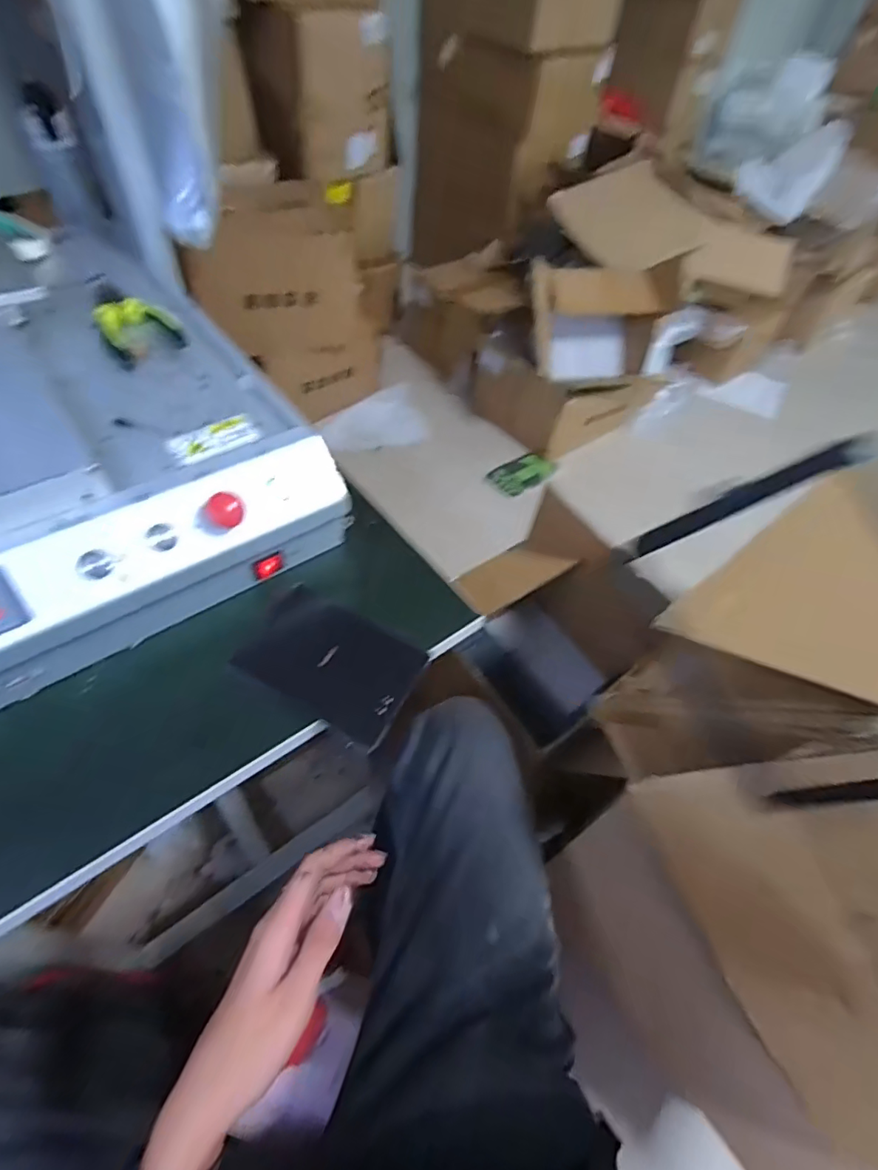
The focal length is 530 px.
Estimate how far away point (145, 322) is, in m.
0.53
